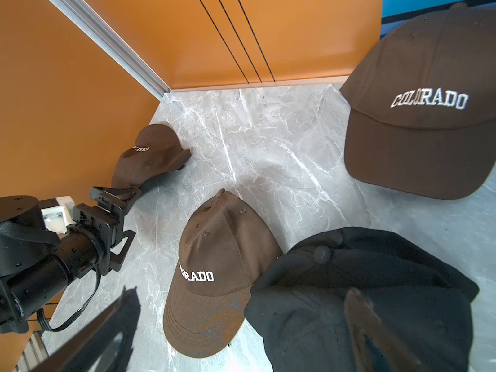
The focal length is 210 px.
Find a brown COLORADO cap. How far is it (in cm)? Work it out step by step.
Location: (157, 155)
Endpoints: (115, 168), (179, 140)
Span in the image = √((179 − 115)² + (168 − 140)²) = 70 px
Physical span ≈ 15.8 cm
Distance from the camera = focal length × physical span / span in the image = 210 × 15.8 / 70 = 47.4 cm
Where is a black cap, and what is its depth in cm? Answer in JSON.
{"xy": [294, 310], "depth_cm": 15.6}
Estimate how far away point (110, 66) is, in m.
0.584
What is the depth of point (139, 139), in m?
0.568
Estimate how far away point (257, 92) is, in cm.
47.0
